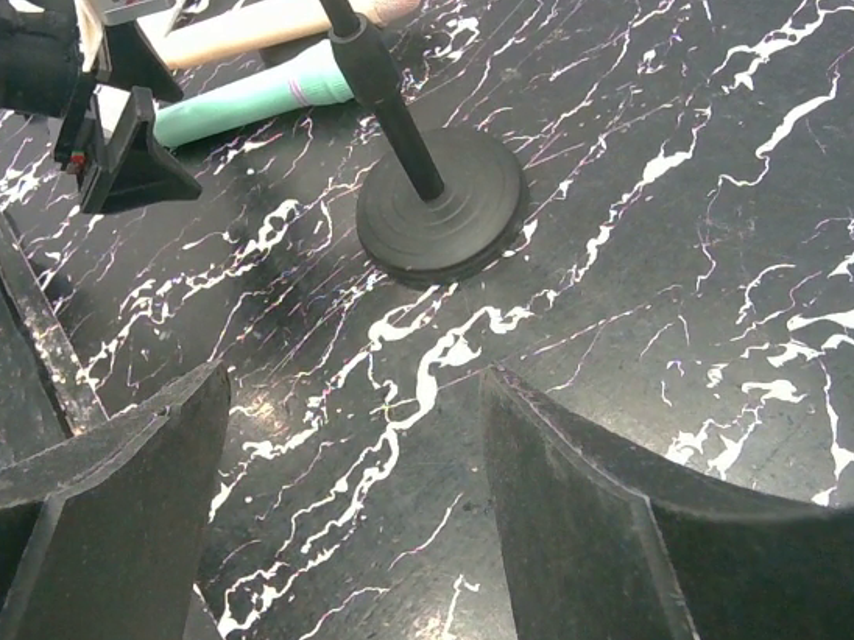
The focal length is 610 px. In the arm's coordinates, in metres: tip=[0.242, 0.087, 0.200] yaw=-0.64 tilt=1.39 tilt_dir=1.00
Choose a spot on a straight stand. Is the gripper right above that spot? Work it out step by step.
Straight stand: at (441, 204)
Where the gripper would land: (499, 507)
Offset right in the image ≈ -0.011 m
Offset up in the image ≈ 0.172 m
Image right, in the arm's axes = (cos(yaw), sin(yaw)) = (cos(-0.64), sin(-0.64)) = (0.802, -0.597)
Image up, in the arm's axes = (-sin(yaw), cos(yaw)) = (0.597, 0.802)
Move = offset right * image right + offset up * image up = -0.011 * (0.802, -0.597) + 0.172 * (0.597, 0.802) = (0.094, 0.145) m
Goal = tip + move = (0.242, 0.087) + (0.094, 0.145) = (0.336, 0.232) m
Distance to move = sqrt(0.094^2 + 0.145^2) = 0.173 m
Lined up (within 0.02 m)? 0.173 >= 0.02, so no
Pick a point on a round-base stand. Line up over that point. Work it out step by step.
Round-base stand: at (438, 242)
Where the gripper would land: (499, 507)
Offset right in the image ≈ -0.015 m
Offset up in the image ≈ 0.148 m
Image right, in the arm's axes = (cos(yaw), sin(yaw)) = (cos(-0.64), sin(-0.64)) = (0.802, -0.597)
Image up, in the arm's axes = (-sin(yaw), cos(yaw)) = (0.597, 0.802)
Move = offset right * image right + offset up * image up = -0.015 * (0.802, -0.597) + 0.148 * (0.597, 0.802) = (0.076, 0.128) m
Goal = tip + move = (0.242, 0.087) + (0.076, 0.128) = (0.318, 0.215) m
Distance to move = sqrt(0.076^2 + 0.128^2) = 0.149 m
Lined up already (within 0.02 m)? 0.149 >= 0.02, so no
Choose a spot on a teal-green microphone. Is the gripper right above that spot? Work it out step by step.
Teal-green microphone: at (306, 80)
Where the gripper would land: (499, 507)
Offset right in the image ≈ -0.099 m
Offset up in the image ≈ 0.299 m
Image right, in the arm's axes = (cos(yaw), sin(yaw)) = (cos(-0.64), sin(-0.64)) = (0.802, -0.597)
Image up, in the arm's axes = (-sin(yaw), cos(yaw)) = (0.597, 0.802)
Move = offset right * image right + offset up * image up = -0.099 * (0.802, -0.597) + 0.299 * (0.597, 0.802) = (0.099, 0.299) m
Goal = tip + move = (0.242, 0.087) + (0.099, 0.299) = (0.341, 0.386) m
Distance to move = sqrt(0.099^2 + 0.299^2) = 0.315 m
Lined up (within 0.02 m)? 0.315 >= 0.02, so no
